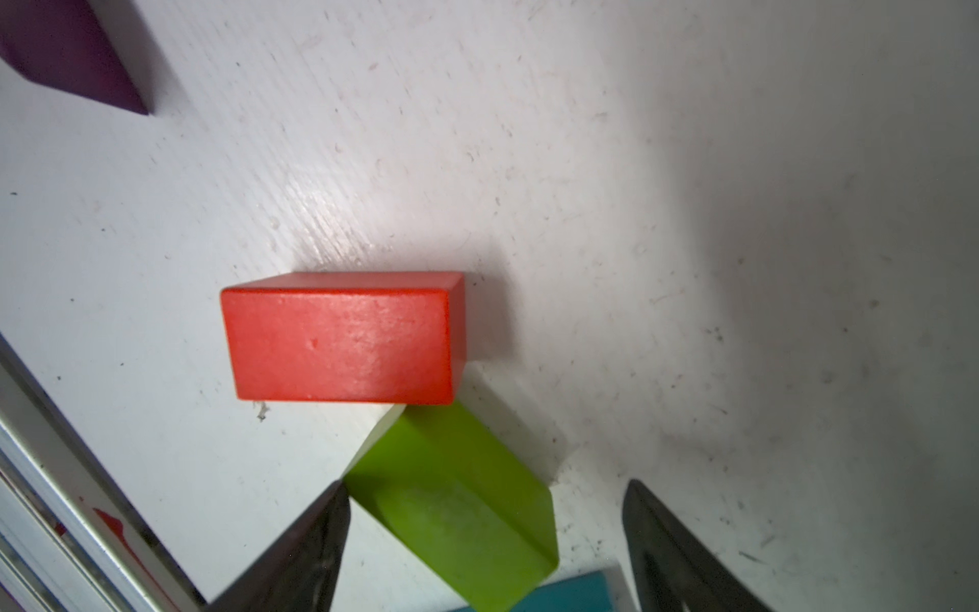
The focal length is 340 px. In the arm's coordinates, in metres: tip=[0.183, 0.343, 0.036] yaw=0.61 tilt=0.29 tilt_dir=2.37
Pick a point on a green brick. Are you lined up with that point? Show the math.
Green brick: at (443, 485)
Spot straight below the gripper: (489, 498)
Offset right in the picture: about -0.012 m
Offset up in the picture: about 0.004 m
Picture right, in the arm's axes = (cos(yaw), sin(yaw)) = (cos(0.61), sin(0.61)) = (0.820, 0.573)
Picture up, in the arm's axes = (-sin(yaw), cos(yaw)) = (-0.573, 0.820)
Move = offset right * picture right + offset up * picture up = -0.012 * (0.820, 0.573) + 0.004 * (-0.573, 0.820) = (-0.012, -0.004) m
New position = tip + move = (0.183, 0.343) + (-0.012, -0.004) = (0.171, 0.339) m
Length of the move = sqrt((-0.012)^2 + (-0.004)^2) = 0.013 m
Lined up (within 0.02 m)? 0.013 < 0.02, so yes
